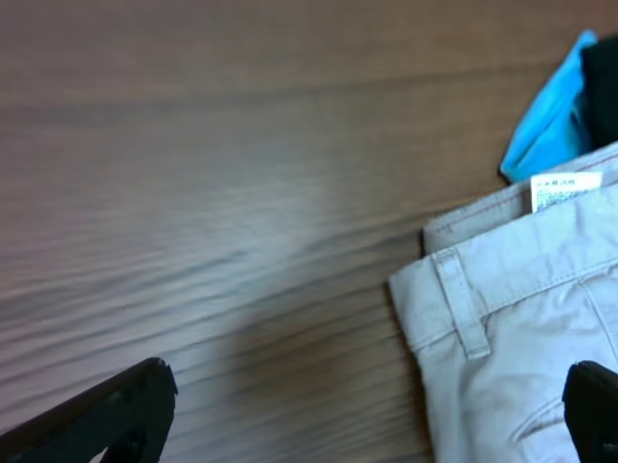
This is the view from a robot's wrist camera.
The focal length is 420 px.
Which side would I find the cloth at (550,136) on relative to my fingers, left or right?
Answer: The cloth at (550,136)? right.
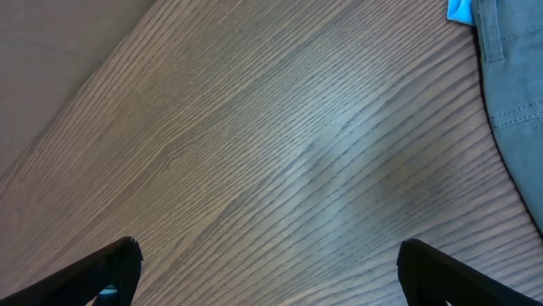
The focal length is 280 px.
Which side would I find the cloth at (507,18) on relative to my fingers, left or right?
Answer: The cloth at (507,18)? right.
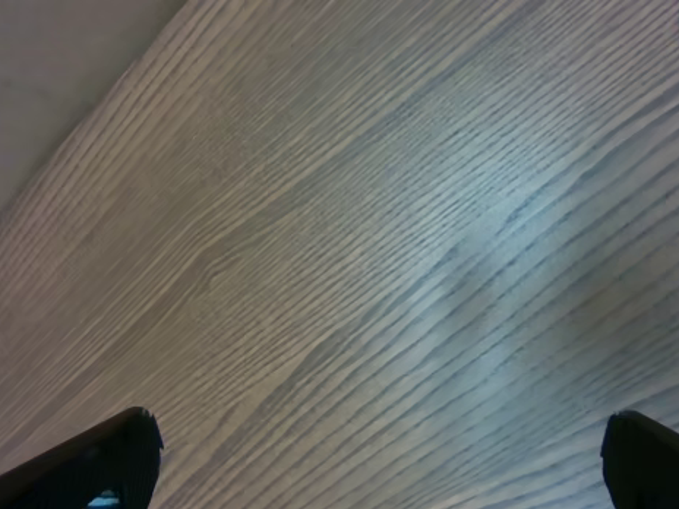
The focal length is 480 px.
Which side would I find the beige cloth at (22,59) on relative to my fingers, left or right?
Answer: The beige cloth at (22,59)? left.
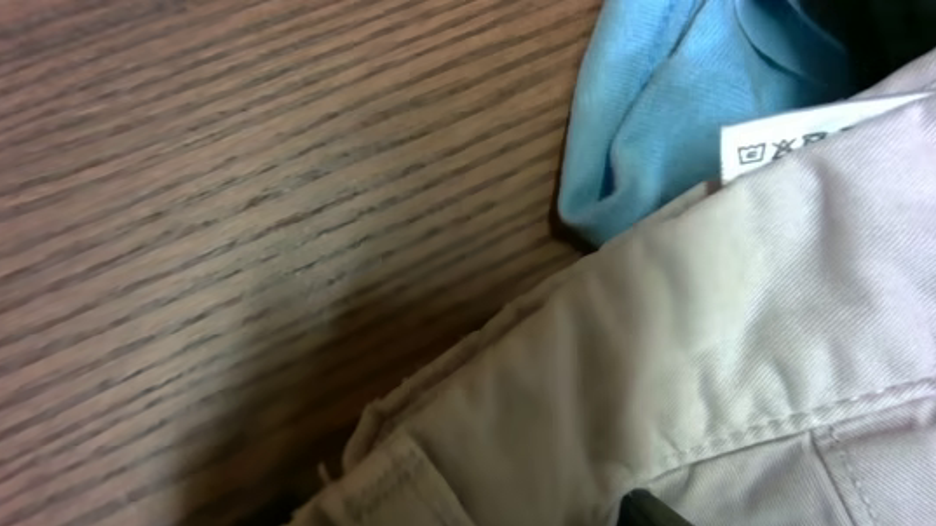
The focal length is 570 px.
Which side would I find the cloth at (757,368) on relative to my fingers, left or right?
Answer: The cloth at (757,368)? right.
